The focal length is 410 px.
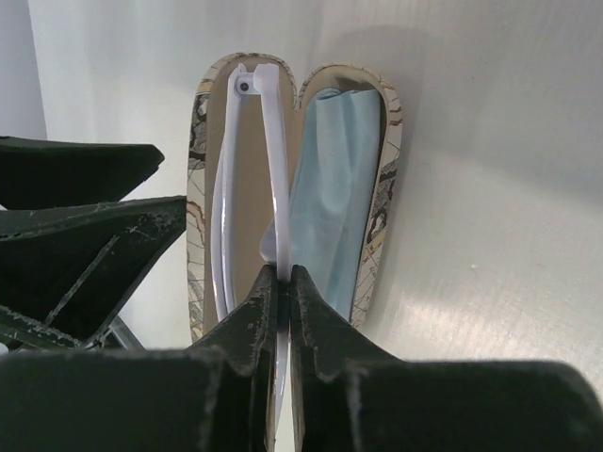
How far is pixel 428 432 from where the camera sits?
0.031 metres

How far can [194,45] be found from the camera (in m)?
0.282

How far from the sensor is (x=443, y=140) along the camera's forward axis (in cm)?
17.0

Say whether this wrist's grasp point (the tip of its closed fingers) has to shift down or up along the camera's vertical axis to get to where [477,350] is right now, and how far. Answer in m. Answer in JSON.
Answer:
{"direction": "down", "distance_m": 0.038}

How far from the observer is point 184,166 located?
328 millimetres

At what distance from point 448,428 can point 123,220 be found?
16.8 centimetres

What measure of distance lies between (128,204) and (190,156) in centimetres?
3.6

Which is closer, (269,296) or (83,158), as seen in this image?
(269,296)

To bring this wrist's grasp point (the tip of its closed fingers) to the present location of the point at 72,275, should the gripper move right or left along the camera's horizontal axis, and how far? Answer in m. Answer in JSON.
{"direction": "left", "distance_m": 0.091}

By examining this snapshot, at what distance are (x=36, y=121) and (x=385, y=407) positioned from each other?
77.8 cm

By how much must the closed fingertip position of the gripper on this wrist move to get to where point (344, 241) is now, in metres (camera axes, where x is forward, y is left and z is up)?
(0.053, -0.027, 0.010)

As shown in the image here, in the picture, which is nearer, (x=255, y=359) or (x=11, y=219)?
(x=255, y=359)

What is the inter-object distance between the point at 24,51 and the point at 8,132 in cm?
12.8

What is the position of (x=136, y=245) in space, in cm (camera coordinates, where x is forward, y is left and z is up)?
(18.1, 7.5, -0.9)

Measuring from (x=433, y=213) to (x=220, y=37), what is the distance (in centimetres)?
17.8

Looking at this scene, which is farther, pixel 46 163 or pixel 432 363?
pixel 46 163

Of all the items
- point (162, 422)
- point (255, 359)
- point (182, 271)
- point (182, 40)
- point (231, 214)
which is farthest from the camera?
point (182, 271)

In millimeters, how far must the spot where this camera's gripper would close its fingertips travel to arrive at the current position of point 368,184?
65

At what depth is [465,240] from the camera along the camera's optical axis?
0.172 metres

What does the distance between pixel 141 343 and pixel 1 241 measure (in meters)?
0.384

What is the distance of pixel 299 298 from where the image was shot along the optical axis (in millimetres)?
108

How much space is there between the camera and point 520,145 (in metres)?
0.150

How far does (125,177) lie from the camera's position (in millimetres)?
231

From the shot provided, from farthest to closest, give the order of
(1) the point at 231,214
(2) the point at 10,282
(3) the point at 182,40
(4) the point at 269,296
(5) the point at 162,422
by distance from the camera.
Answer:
1. (3) the point at 182,40
2. (2) the point at 10,282
3. (1) the point at 231,214
4. (4) the point at 269,296
5. (5) the point at 162,422

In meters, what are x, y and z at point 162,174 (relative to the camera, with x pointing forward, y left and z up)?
(0.358, 0.124, 0.046)

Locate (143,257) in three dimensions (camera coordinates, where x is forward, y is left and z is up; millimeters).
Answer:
(185, 73, -15)

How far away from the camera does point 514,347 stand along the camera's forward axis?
0.167 m
